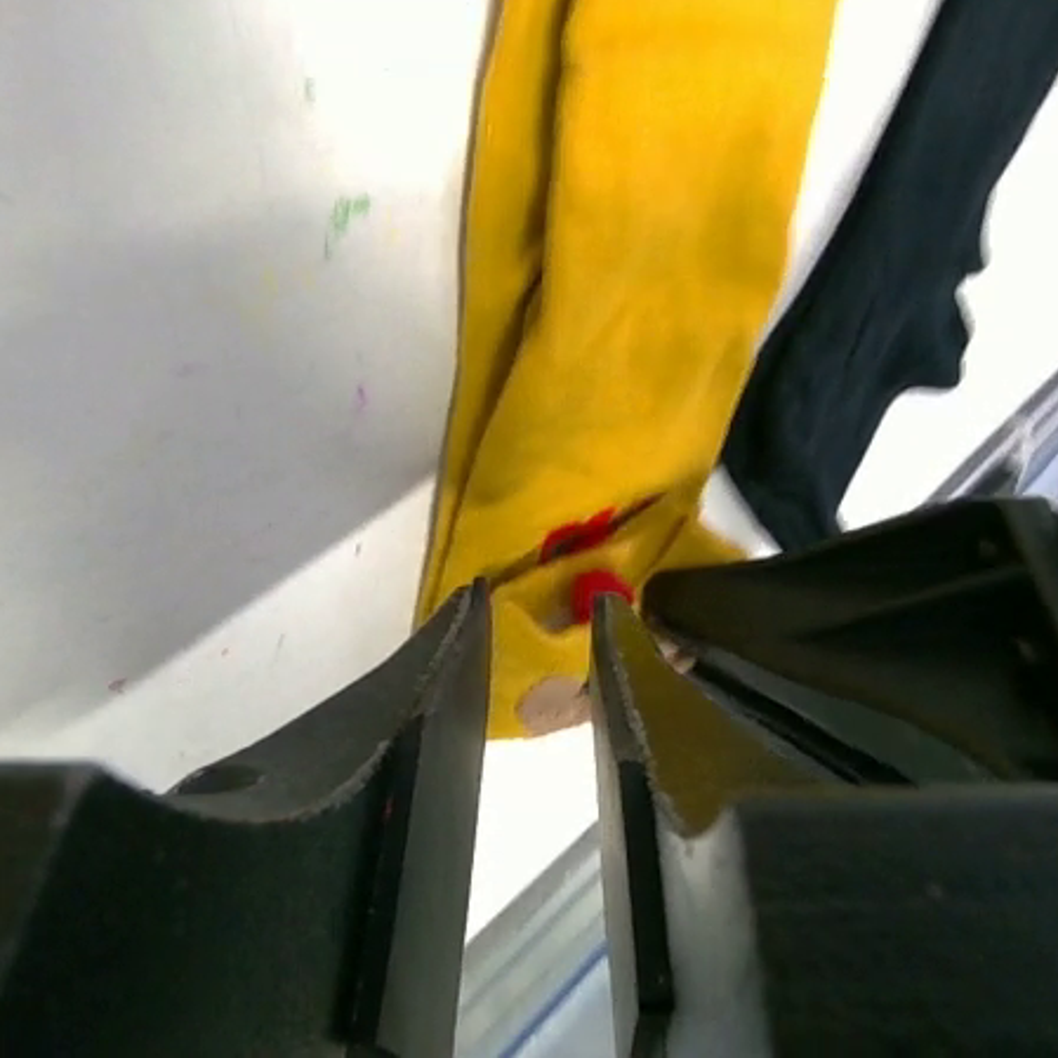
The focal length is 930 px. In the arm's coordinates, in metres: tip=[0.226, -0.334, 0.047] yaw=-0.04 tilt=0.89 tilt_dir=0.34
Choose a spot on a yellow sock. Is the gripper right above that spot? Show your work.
Yellow sock: at (651, 93)
Where the gripper would land: (394, 519)
Error right in the image ≈ 0.049 m
Error up in the image ≈ 0.069 m
Image right, in the arm's axes = (cos(yaw), sin(yaw)) = (cos(-0.04), sin(-0.04)) = (0.999, -0.040)
Image up, in the arm's axes = (-sin(yaw), cos(yaw)) = (0.040, 0.999)
Move = error right × image right + error up × image up = 0.049 × (0.999, -0.040) + 0.069 × (0.040, 0.999) = (0.052, 0.067) m
Target = tip + move = (0.226, -0.334) + (0.052, 0.067) = (0.278, -0.267) m
Distance to move = √(0.052² + 0.067²) = 0.085 m
Lined up (within 0.02 m)? 0.085 ≥ 0.02, so no
